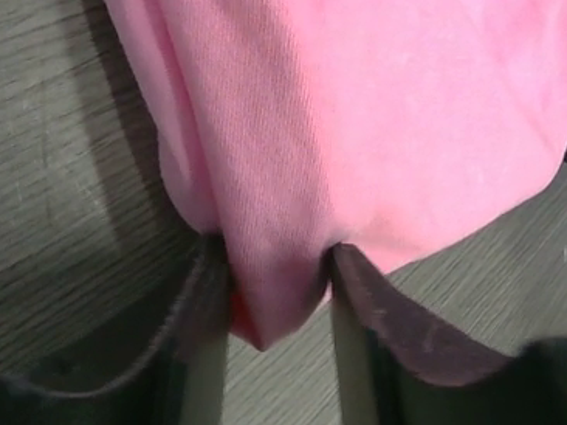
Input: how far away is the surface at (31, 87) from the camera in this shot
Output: 4.8 inches
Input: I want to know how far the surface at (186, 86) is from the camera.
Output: 4.8 inches
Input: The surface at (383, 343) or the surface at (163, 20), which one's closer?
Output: the surface at (383, 343)
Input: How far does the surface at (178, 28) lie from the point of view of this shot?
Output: 4.6 inches
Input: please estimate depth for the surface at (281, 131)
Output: 4.9 inches
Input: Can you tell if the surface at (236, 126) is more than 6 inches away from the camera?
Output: no
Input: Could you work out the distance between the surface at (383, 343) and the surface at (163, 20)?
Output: 3.0 inches
